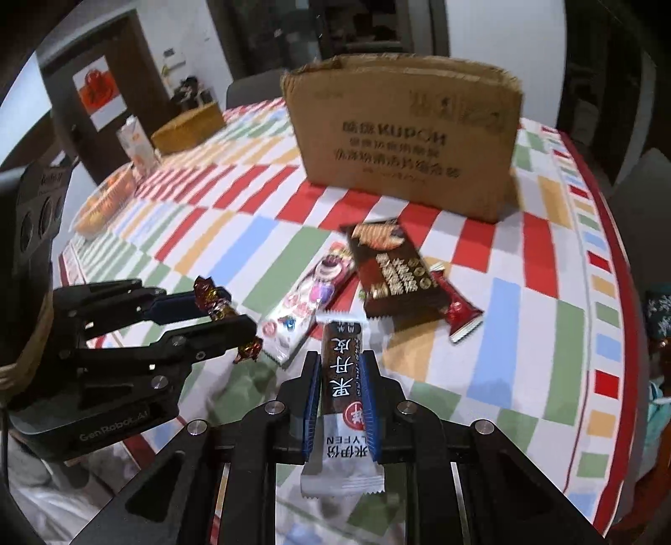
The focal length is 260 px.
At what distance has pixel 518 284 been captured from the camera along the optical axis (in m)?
0.20

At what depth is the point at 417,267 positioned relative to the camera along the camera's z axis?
191 millimetres

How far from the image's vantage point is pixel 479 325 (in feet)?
0.61

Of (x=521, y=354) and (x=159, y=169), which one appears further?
(x=159, y=169)

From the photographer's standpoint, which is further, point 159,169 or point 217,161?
point 159,169

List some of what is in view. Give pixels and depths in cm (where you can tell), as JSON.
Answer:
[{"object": "wicker box", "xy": [189, 126], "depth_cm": 53.4}, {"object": "small red packet", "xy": [457, 308], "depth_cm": 17.9}, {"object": "brown fruit-leather bar", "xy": [342, 377], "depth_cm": 11.3}, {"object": "carton", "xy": [136, 145]}]

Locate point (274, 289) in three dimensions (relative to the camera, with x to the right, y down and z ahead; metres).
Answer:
(-0.061, 0.000, 0.241)

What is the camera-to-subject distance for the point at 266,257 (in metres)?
0.27

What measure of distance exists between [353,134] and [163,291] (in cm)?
22.2

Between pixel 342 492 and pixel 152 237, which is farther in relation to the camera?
pixel 152 237

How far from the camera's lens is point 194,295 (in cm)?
14.2

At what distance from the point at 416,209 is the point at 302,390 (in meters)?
0.24

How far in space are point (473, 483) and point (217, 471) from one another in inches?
3.05

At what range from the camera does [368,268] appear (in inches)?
7.64

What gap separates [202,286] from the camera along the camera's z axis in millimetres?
144

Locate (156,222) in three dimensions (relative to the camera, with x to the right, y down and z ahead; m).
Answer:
(-0.336, -0.123, 0.379)

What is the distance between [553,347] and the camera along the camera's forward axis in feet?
0.52

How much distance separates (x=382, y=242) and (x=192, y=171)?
19.75 inches
